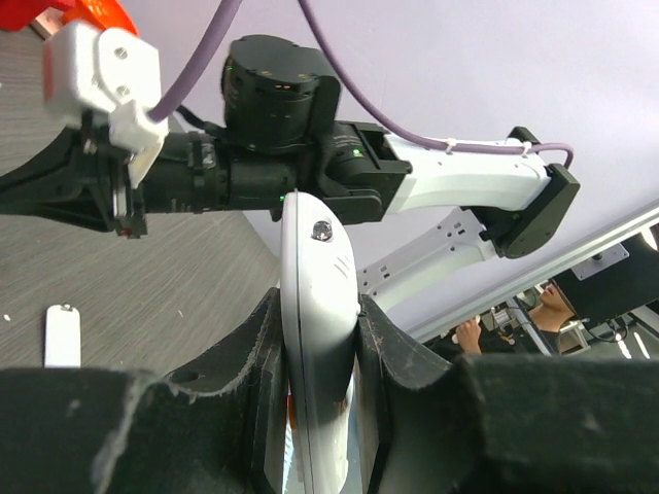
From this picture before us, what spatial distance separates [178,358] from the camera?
16.53 inches

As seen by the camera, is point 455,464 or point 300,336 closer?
point 455,464

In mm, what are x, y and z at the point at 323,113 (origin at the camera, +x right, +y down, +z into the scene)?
(-4, -90, 269)

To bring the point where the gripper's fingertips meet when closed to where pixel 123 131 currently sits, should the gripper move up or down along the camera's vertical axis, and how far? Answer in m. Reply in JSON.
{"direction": "up", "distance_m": 0.073}

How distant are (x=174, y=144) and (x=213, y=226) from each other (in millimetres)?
389

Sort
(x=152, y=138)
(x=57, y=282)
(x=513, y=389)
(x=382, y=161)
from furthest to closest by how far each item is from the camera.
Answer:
(x=57, y=282) → (x=382, y=161) → (x=152, y=138) → (x=513, y=389)

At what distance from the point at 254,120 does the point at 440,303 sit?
28.43 inches

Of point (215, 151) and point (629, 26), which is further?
point (629, 26)

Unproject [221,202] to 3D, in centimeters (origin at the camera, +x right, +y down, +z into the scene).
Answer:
(-7.7, -3.3, 28.7)

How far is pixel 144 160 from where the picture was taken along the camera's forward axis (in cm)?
22.1

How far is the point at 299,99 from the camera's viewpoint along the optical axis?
0.244 m

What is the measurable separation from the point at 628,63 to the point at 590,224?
30.0 cm

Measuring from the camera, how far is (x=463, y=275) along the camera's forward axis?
2.820 ft

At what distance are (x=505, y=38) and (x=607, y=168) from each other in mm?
321

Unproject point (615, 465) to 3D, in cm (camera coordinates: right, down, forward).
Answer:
(2.1, 1.6, 2.9)

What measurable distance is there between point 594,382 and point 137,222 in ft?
0.935

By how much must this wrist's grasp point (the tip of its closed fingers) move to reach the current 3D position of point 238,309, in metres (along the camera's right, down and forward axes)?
(-0.128, 0.068, 0.428)

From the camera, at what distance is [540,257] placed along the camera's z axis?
0.842m

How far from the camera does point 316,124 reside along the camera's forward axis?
0.897 feet

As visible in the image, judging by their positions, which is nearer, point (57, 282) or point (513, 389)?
point (513, 389)

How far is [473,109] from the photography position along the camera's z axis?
74.9 cm

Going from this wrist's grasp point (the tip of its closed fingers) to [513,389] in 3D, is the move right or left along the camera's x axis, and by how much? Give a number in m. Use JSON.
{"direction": "right", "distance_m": 0.018}

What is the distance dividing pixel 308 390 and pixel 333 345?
0.014m

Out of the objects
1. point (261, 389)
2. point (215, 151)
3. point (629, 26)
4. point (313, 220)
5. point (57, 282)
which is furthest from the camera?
point (629, 26)

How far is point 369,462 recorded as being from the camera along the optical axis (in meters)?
0.089

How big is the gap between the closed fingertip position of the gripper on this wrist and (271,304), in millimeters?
28

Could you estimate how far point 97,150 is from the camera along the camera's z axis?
213 mm
